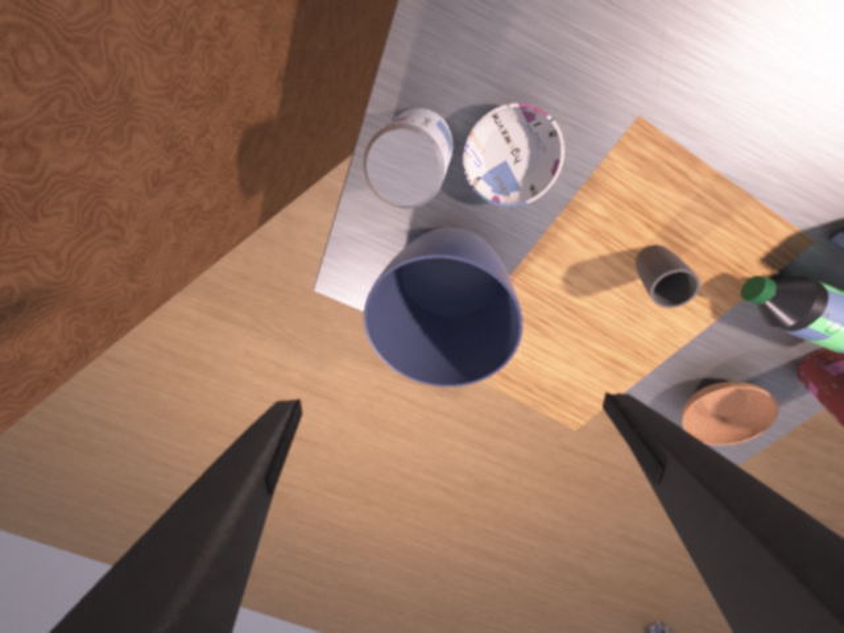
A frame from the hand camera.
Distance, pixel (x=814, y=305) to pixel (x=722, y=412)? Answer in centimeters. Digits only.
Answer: 22.2
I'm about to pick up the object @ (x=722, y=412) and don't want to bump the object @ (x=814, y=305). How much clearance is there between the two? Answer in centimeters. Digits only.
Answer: 8.2
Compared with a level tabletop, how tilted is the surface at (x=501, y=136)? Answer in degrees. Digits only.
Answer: 0
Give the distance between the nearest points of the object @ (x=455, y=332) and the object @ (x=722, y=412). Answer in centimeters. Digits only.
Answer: 29.6
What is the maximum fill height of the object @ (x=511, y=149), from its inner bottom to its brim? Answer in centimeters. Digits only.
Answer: 2.6
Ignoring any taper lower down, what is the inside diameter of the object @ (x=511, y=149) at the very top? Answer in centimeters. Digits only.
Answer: 9.6
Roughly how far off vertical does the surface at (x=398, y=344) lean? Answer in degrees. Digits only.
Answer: 7
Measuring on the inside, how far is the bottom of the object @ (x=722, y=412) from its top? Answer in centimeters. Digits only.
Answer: 2.9
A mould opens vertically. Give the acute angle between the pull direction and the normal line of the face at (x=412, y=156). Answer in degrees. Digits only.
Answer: 0
